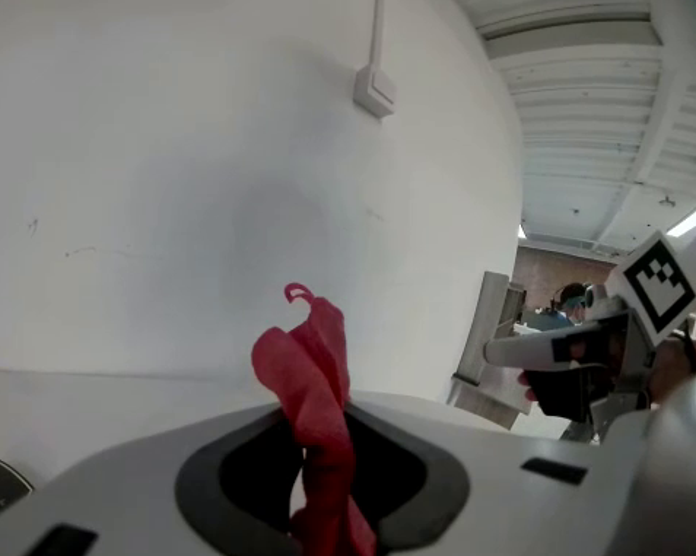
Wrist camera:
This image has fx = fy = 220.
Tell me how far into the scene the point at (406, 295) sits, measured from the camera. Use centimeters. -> Roughly 61.2 cm from the viewpoint.
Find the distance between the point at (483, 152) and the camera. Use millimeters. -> Estimated at 874 mm.
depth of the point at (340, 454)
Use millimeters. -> The depth is 69 mm.
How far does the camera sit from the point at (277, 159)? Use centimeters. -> About 31.6 cm from the camera.
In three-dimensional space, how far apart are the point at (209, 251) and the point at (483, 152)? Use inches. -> About 44.8 in apart.
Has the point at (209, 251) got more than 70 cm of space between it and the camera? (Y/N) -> N
